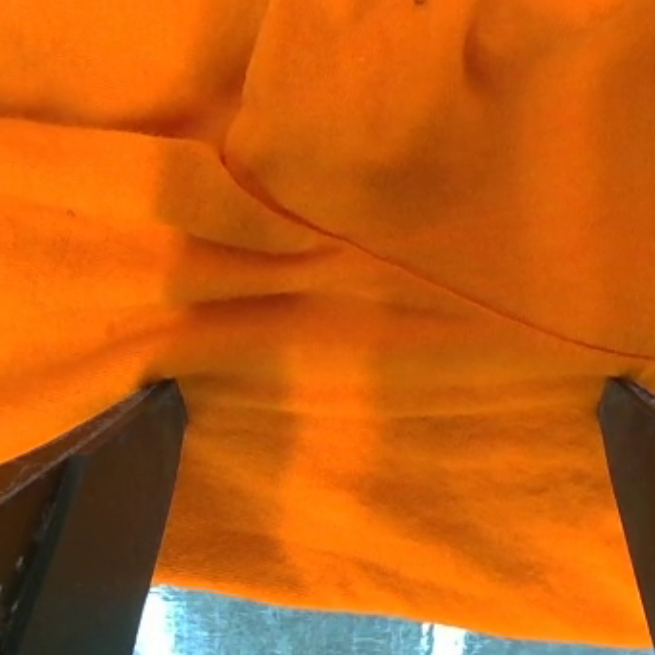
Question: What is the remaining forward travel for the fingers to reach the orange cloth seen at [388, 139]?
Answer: ~3 cm

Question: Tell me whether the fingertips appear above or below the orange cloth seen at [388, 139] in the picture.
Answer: Below

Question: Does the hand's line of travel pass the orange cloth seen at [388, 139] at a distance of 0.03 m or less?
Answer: No

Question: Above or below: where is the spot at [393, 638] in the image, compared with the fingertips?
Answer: Below

